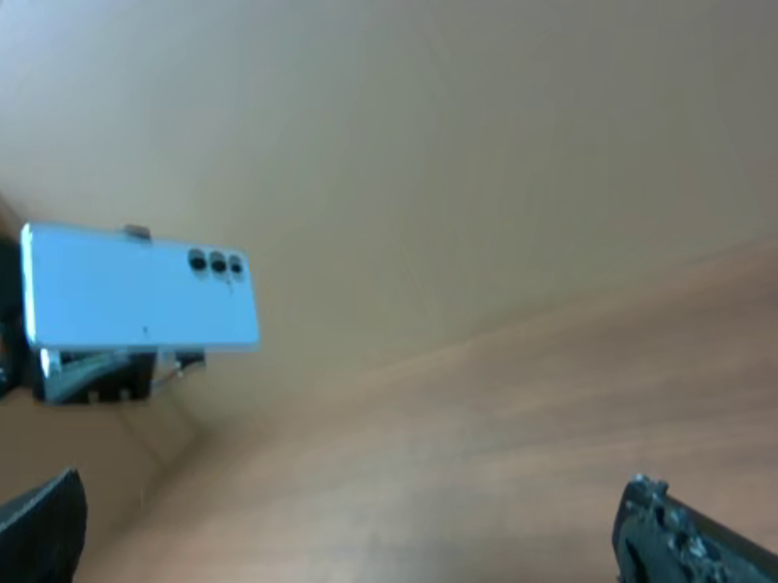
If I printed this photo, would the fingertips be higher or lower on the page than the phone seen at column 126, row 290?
lower
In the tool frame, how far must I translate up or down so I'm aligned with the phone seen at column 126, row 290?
53mm down
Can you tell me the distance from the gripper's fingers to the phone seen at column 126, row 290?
259mm
